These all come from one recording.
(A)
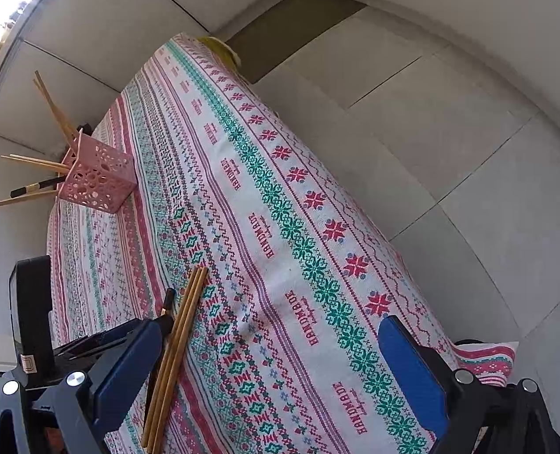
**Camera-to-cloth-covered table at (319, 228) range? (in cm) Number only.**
18.5

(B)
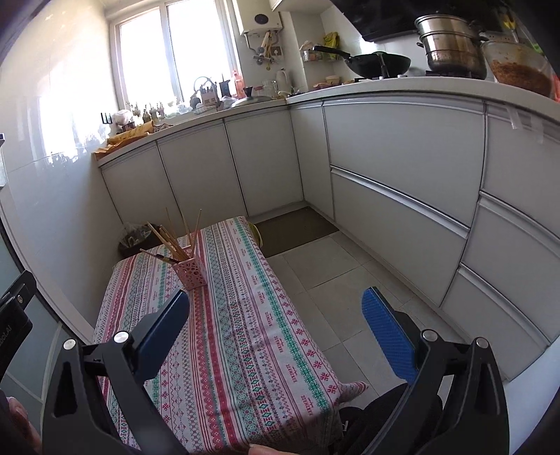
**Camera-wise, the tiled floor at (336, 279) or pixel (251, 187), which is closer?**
tiled floor at (336, 279)

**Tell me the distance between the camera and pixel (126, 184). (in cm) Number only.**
101.8

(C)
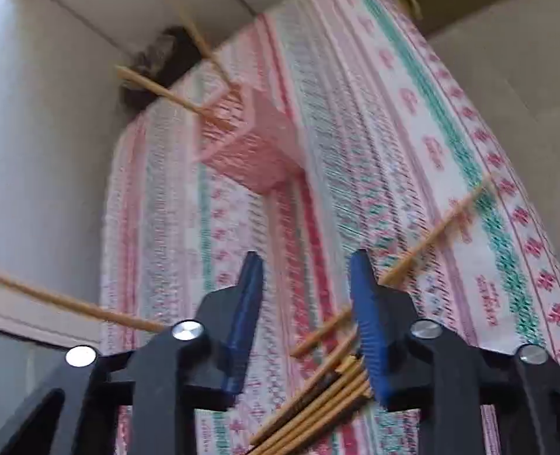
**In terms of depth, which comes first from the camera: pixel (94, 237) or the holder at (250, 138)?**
holder at (250, 138)

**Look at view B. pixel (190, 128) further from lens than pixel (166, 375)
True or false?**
True

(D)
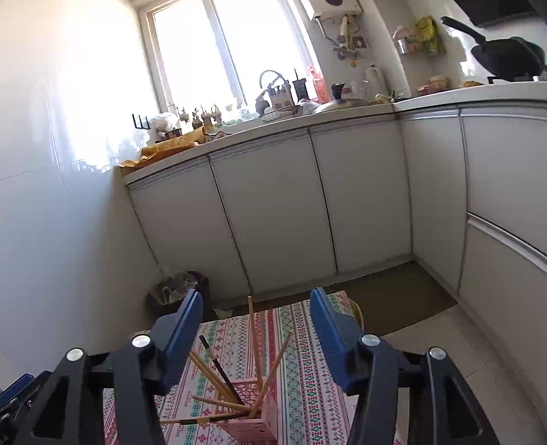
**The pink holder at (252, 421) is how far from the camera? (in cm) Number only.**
22.3

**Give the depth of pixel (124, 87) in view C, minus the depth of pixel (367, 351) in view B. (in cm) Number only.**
34.0

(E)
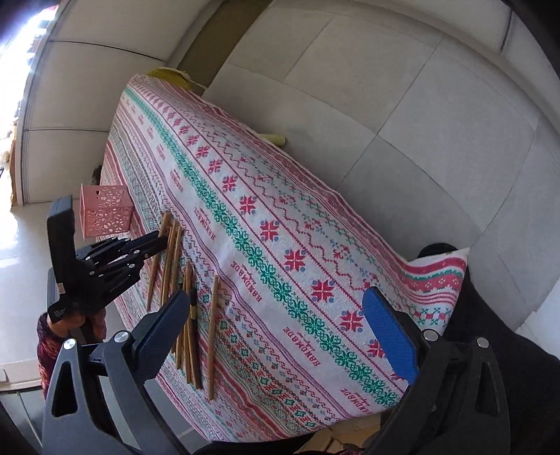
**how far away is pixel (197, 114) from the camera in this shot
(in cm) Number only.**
25.0

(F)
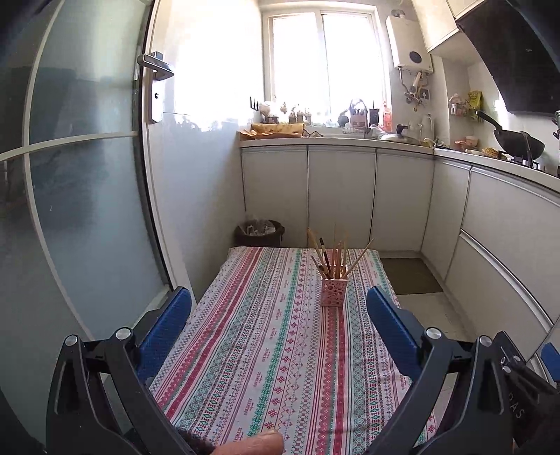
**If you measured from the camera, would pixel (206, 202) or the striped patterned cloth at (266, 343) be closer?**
striped patterned cloth at (266, 343)

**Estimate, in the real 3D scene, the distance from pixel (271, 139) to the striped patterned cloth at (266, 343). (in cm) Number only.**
103.8

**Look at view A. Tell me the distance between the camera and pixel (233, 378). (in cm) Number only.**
18.6

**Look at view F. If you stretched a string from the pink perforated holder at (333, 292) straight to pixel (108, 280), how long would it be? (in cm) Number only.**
53.7

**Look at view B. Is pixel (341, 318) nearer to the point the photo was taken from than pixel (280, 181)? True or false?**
True

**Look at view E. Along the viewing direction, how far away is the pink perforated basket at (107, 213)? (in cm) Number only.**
28.9

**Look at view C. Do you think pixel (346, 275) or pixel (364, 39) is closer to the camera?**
pixel (346, 275)

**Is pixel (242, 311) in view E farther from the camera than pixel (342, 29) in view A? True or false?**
False

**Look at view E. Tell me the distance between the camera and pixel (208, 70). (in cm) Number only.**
63.0

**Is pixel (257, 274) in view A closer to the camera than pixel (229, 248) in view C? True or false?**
True

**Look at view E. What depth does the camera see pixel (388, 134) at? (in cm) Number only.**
36.2

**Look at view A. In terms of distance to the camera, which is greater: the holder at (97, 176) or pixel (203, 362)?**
holder at (97, 176)

